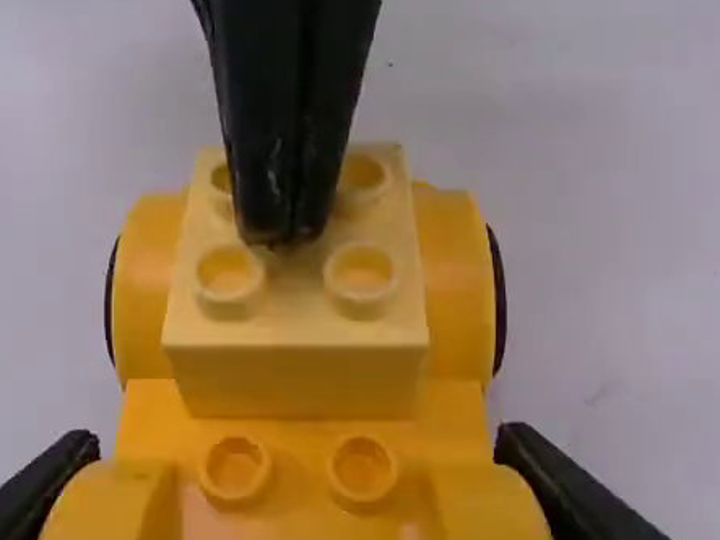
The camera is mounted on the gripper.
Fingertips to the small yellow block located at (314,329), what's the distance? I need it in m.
Estimated at 0.030 m.
